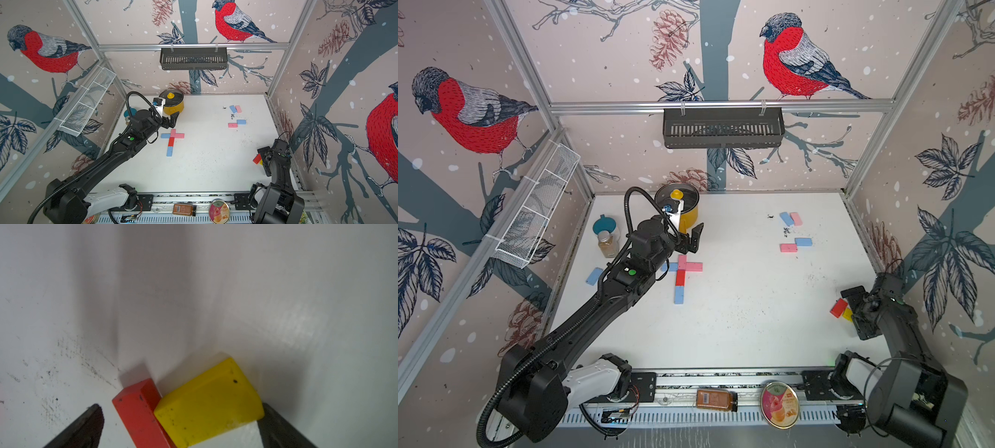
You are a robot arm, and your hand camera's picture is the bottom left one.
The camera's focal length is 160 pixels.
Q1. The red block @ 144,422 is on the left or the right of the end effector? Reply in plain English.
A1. Left, as far as I can tell.

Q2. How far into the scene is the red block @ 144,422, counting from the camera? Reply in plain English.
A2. About 10.8 cm from the camera.

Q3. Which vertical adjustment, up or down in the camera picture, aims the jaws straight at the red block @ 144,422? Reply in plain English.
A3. Camera frame says down.

